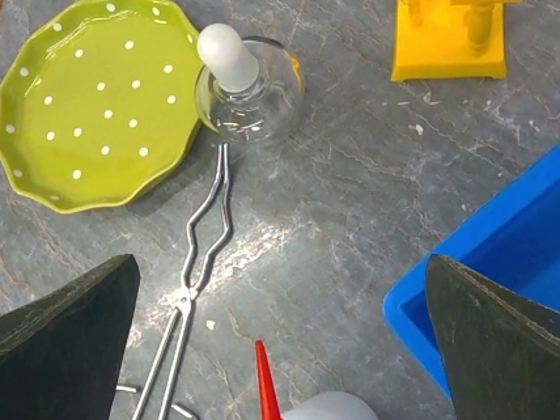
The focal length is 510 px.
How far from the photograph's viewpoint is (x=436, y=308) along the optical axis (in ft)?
0.462

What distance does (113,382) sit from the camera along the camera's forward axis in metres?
0.132

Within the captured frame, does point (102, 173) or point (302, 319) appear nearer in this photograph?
point (302, 319)

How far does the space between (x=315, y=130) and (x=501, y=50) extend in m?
0.139

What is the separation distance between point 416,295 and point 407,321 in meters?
0.014

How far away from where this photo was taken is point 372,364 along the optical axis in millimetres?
332

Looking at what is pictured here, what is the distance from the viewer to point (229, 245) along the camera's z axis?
1.237 feet

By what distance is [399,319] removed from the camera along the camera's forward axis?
0.833 feet

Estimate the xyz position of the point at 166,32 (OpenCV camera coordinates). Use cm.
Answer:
(-9.4, -14.9, 42.6)

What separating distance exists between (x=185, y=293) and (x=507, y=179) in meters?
0.237

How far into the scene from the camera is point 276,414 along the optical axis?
205 millimetres

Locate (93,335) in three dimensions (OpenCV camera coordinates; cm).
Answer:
(-4.3, 2.9, 11.9)

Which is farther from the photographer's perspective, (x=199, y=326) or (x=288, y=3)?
(x=288, y=3)

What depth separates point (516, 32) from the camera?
0.362m

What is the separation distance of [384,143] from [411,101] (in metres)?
0.037

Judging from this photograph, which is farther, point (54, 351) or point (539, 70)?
point (539, 70)

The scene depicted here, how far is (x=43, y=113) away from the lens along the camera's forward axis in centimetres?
43.8
